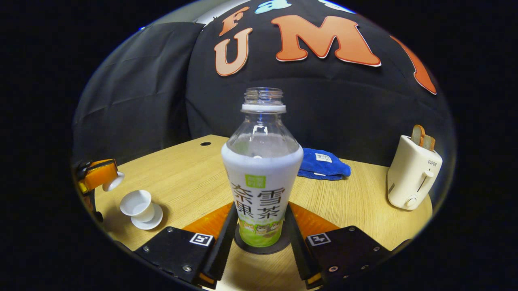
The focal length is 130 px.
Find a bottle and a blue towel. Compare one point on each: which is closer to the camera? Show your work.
Bottle: at (261, 150), depth ≈ 7.4 cm
Blue towel: at (321, 162), depth ≈ 31.7 cm
Depths: 7.4 < 31.7
Answer: bottle
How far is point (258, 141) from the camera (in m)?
0.078
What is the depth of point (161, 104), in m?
0.569
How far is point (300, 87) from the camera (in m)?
0.345
